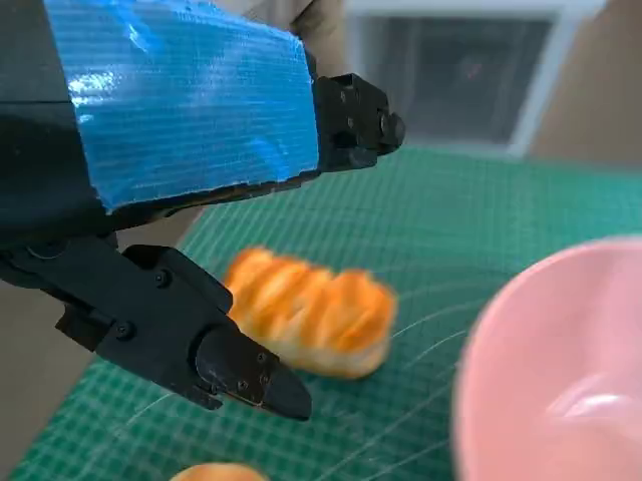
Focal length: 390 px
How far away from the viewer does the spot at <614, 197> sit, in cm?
About 32.1 centimetres.
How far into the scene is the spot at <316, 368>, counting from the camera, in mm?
About 230 millimetres.
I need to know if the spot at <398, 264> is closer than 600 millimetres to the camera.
Yep.
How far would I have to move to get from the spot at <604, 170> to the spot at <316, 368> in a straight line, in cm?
About 30.9 centimetres.
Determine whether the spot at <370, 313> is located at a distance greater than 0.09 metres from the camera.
Yep.
